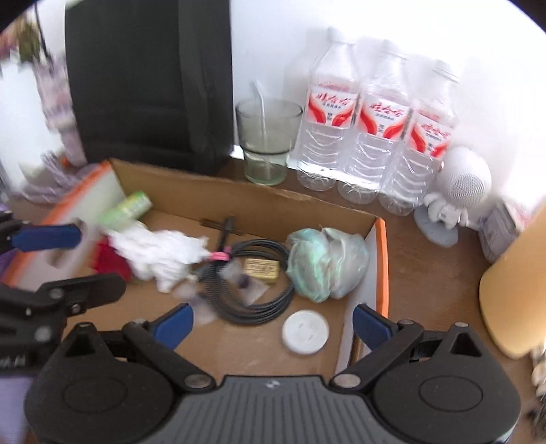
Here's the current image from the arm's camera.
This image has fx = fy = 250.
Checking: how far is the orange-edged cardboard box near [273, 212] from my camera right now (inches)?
Roughly 10.0in.
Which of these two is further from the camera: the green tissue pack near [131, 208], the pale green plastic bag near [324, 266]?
The green tissue pack.
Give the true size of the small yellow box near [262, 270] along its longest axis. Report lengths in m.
Roughly 0.035m.
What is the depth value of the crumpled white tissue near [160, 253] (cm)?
Roughly 23.2cm.
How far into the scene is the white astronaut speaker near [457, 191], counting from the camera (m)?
Roughly 0.250m.
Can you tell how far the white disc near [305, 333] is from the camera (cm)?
Roughly 21.1cm.
